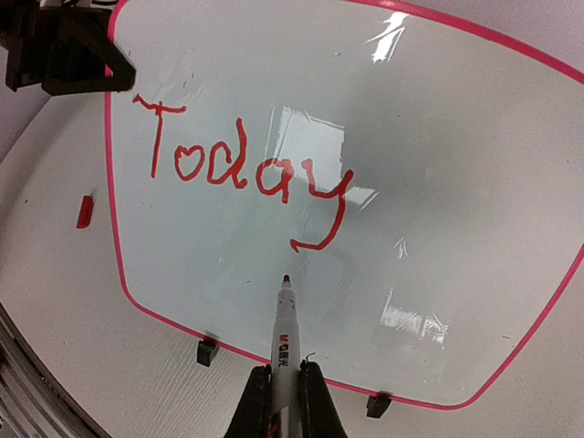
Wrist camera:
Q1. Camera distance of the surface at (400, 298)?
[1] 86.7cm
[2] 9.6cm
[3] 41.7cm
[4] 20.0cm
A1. [4]

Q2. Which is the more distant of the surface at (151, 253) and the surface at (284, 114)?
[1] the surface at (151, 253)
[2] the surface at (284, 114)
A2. [1]

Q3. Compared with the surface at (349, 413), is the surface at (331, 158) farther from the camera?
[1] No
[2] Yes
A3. [1]

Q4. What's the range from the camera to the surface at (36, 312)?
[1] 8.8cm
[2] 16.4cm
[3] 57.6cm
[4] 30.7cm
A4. [4]

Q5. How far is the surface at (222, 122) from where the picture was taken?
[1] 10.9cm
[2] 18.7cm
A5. [2]

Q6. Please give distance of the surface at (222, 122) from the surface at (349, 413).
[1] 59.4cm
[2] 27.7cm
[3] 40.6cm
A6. [2]

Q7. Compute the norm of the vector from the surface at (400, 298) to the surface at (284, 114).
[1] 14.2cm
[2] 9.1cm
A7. [1]

